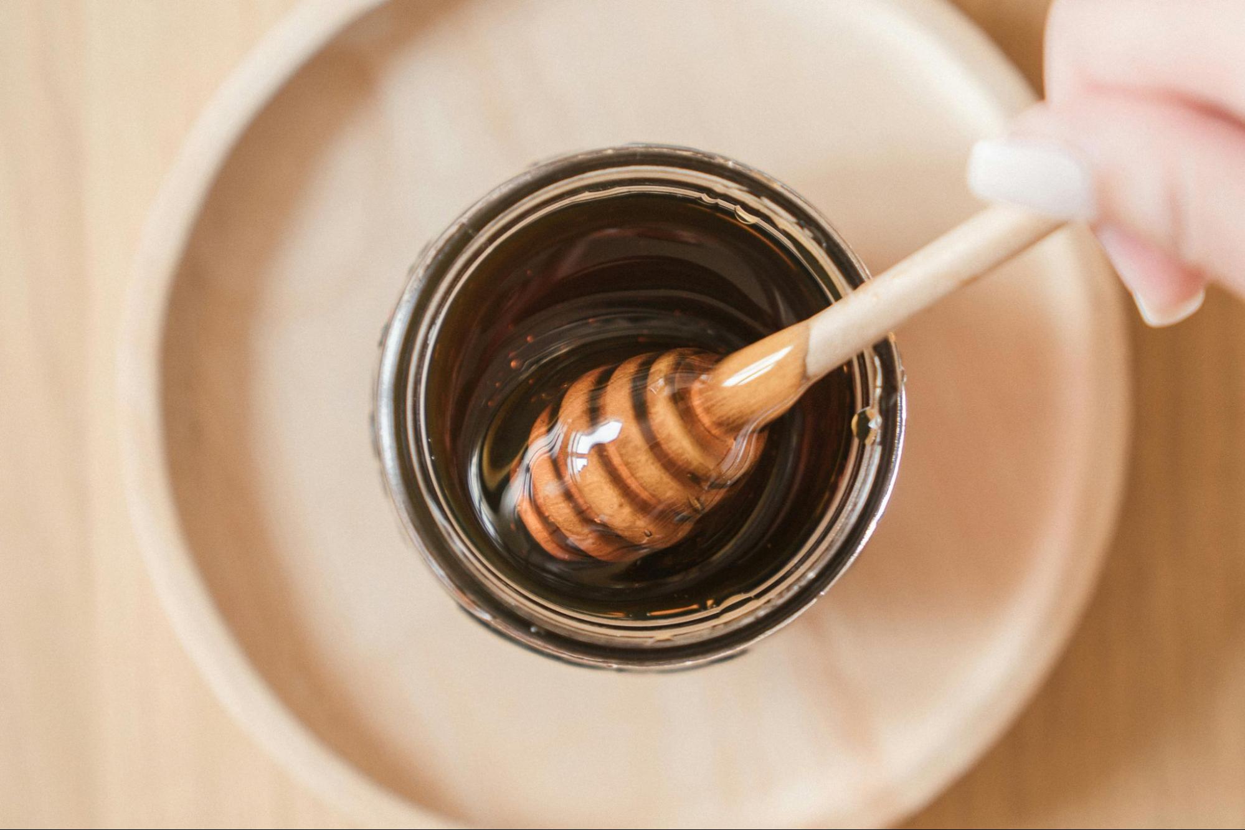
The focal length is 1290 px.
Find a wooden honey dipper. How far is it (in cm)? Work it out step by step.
Location: (717, 407)
Endpoints: (523, 523), (1046, 216)
Span in the image = sqrt((1046 - 523)^2 + (523 - 216)^2) = 606 px
Actual span ≈ 7.9 cm
Depth = focal length * actual span / span in the image = 1290 * 7.9 / 606 = 16.8 cm
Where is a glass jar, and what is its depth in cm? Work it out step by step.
Location: (804, 447)
Endpoints: (423, 253), (838, 574)
Span in the image = sqrt((838 - 423)^2 + (574 - 253)^2) = 525 px
Actual span ≈ 7.3 cm
Depth = focal length * actual span / span in the image = 1290 * 7.3 / 525 = 17.9 cm
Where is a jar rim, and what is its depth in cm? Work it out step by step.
Location: (422, 462)
Endpoints: (426, 249), (822, 593)
Span in the image = sqrt((822 - 426)^2 + (593 - 249)^2) = 525 px
Actual span ≈ 7.1 cm
Depth = focal length * actual span / span in the image = 1290 * 7.1 / 525 = 17.4 cm
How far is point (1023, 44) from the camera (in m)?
0.220
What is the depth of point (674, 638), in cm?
17.4
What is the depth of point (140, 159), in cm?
22.3
